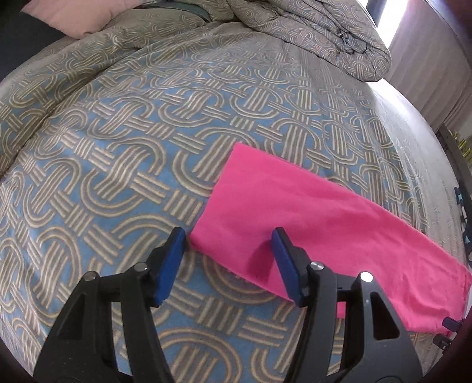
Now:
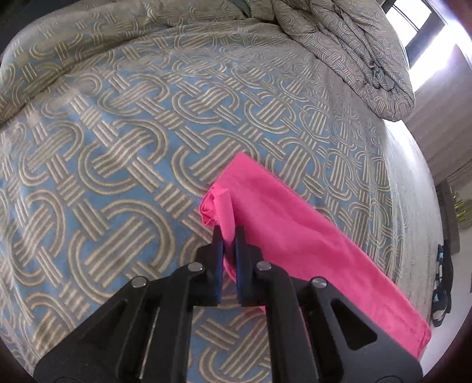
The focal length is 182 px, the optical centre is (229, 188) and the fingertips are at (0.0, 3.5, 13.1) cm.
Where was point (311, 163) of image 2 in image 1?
[309, 137]
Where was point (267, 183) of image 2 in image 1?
[273, 166]
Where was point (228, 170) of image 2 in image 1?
[230, 163]
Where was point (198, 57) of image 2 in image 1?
[173, 69]
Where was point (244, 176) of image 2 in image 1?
[248, 166]
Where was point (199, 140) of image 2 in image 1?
[195, 142]
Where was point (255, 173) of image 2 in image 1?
[258, 159]
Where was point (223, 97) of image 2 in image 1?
[207, 98]
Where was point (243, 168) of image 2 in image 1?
[245, 157]
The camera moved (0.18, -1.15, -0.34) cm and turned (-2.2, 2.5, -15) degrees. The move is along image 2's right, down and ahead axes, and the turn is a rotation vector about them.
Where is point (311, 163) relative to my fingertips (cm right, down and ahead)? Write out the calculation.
In image 1: (309, 137)
Lens distortion: large, but it mostly cancels out here
Corrected for the turn = (309, 137) rotated by (2.2, -2.5, 15) degrees = (312, 152)
Disparity in y = 152 - 163 = -11 px
Pixels from centre = 152 - 188 = -36 px
Depth = (focal length * move down - pixels from centre * move ahead) / disparity = (182 * (-1.15) - (-36) * (-0.34)) / (-11) = (-209.3 - 12.24) / (-11) = -221.54 / (-11) = 20.1 cm
Right of the camera: about 9.8 cm
Down from the camera: about -3.0 cm
Offset = (right, down, depth) - fingertips = (9.8, -3.0, 20.1) - (0.0, 3.5, 13.1) = (9.8, -6.5, 7.0) cm
Is that point where the fingertips would close? no
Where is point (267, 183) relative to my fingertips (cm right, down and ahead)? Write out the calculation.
In image 1: (273, 166)
Lens distortion: small
Corrected for the turn = (273, 166) rotated by (2.2, -2.5, 15) degrees = (270, 170)
Disparity in y = 170 - 183 = -13 px
Pixels from centre = 170 - 188 = -18 px
Depth = (focal length * move down - pixels from centre * move ahead) / disparity = (182 * (-1.15) - (-18) * (-0.34)) / (-13) = (-209.3 - 6.12) / (-13) = -215.42 / (-13) = 16.6 cm
Right of the camera = (x - centre x) * depth / focal length = (267 - 229) * 16.6 / 182 = 3.5 cm
Down from the camera = (y - centre y) * depth / focal length = (183 - 188) * 16.6 / 182 = -0.5 cm
Offset = (right, down, depth) - fingertips = (3.5, -0.5, 16.6) - (0.0, 3.5, 13.1) = (3.5, -4.0, 3.5) cm
Is that point where the fingertips would close? no
